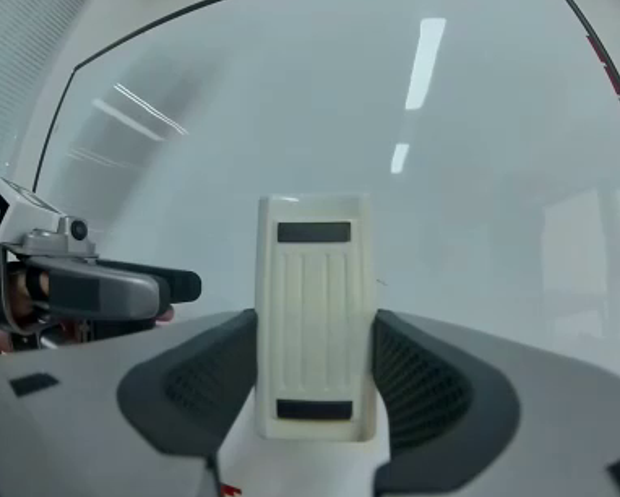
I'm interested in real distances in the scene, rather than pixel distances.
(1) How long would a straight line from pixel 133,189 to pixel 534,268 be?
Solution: 541 mm
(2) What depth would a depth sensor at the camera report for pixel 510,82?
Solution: 210 mm
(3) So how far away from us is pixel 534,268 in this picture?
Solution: 212 mm
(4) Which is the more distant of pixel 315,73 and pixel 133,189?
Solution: pixel 133,189
